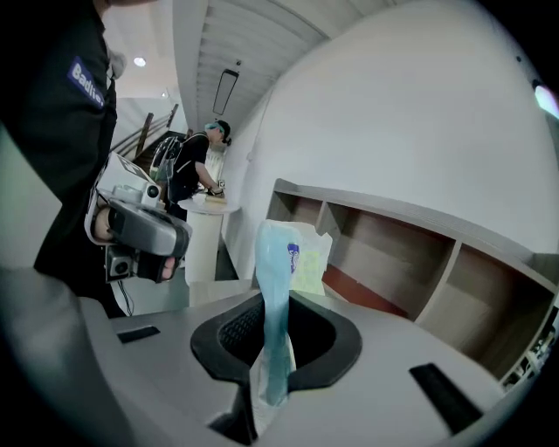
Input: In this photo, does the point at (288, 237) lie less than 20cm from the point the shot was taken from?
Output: Yep.
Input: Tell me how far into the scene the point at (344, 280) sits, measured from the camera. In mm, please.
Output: Approximately 341mm.
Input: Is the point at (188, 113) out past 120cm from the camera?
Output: Yep.
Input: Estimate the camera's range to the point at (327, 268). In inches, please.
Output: Approximately 15.4in.
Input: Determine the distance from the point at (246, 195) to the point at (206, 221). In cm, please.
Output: Approximately 47.2cm.
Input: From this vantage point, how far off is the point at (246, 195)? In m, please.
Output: Approximately 1.195m.
